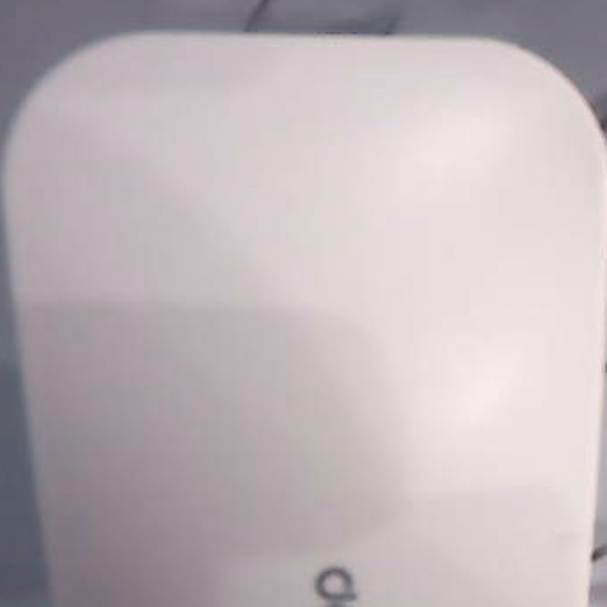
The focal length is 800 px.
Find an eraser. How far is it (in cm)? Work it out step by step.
Location: (313, 407)
Edges: (28, 424), (601, 408)
Size in the image = √((601 - 28)² + (424 - 408)²) = 573 px
True size ≈ 6.2 cm
Distance from the camera = focal length × true size / size in the image = 800 × 6.2 / 573 = 8.7 cm
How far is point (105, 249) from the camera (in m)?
0.080
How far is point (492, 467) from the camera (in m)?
0.091
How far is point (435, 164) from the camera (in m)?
0.084
